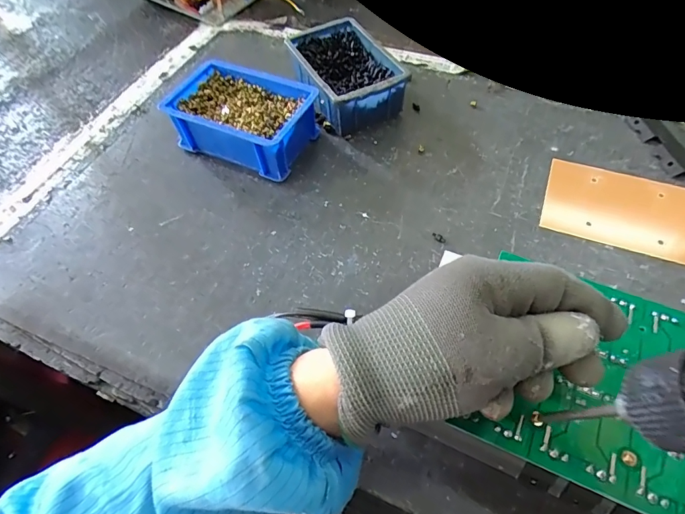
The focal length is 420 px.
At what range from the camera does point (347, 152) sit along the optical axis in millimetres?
480

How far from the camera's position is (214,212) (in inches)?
17.07

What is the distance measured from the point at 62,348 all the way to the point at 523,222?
427mm

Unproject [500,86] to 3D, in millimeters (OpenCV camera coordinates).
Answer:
(202, -218, 542)

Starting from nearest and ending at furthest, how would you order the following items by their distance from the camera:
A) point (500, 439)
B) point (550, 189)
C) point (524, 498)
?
point (500, 439) < point (524, 498) < point (550, 189)

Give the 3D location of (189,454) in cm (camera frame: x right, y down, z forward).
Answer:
(-6.9, 8.9, 19.0)

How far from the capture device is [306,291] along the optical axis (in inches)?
14.77

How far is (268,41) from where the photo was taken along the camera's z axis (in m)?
0.629

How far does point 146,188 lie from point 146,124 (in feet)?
0.375

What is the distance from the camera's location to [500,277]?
0.647ft

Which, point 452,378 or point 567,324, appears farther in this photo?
point 567,324

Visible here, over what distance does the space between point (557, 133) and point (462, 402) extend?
16.48 inches

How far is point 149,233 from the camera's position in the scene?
0.419 metres

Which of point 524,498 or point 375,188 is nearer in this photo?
point 524,498

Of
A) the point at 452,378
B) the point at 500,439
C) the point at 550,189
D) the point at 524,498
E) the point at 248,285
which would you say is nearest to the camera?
the point at 452,378

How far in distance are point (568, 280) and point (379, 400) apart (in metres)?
0.111

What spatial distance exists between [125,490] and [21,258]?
29.9cm

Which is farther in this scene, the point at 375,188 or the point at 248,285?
the point at 375,188

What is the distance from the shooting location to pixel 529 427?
0.222m

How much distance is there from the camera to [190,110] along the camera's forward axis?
1.519ft

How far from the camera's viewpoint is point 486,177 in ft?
1.469

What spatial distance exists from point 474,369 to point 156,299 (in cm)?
29.4

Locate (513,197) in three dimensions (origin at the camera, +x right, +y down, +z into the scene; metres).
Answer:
(0.175, -0.061, 0.432)
